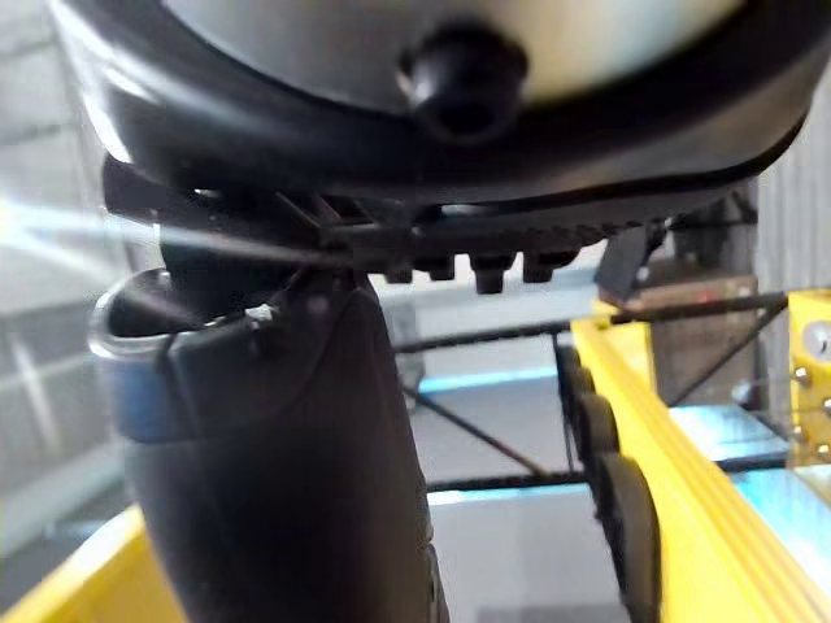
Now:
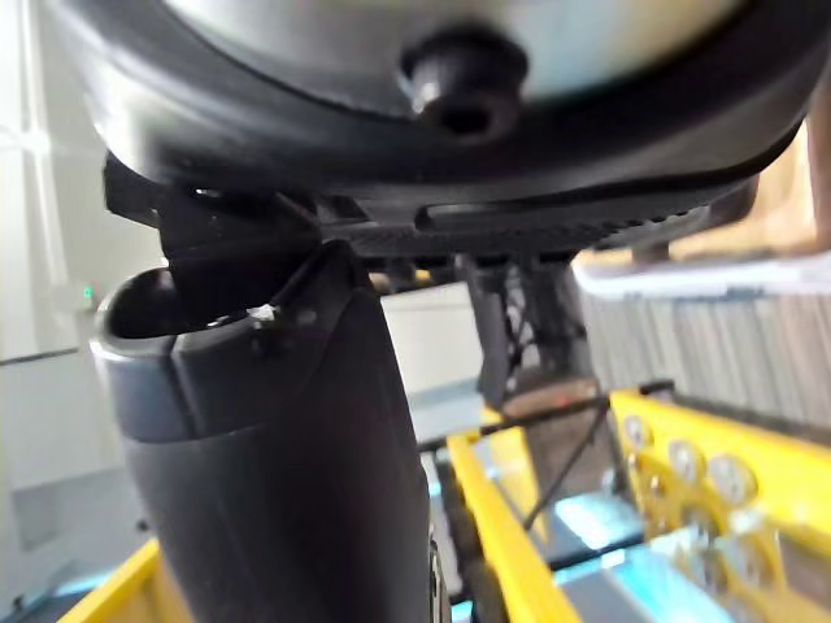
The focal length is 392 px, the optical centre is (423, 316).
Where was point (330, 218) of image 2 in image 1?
on the gripper
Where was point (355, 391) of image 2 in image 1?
on the gripper
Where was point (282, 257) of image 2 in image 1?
moved
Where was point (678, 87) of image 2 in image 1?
on the gripper
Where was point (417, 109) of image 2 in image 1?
moved
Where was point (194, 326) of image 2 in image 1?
on the gripper
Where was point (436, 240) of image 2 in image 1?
on the gripper
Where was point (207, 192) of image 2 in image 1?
on the gripper
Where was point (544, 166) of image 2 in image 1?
on the gripper
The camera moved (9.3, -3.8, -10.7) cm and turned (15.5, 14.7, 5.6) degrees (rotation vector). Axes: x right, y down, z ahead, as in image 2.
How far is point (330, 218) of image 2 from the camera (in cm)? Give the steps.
Same point in image 1: it moves with the camera, so can't triangulate
Depth by eye ≈ 7.2 cm
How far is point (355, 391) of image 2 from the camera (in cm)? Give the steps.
Same point in image 1: it moves with the camera, so can't triangulate
Depth by eye ≈ 6.6 cm
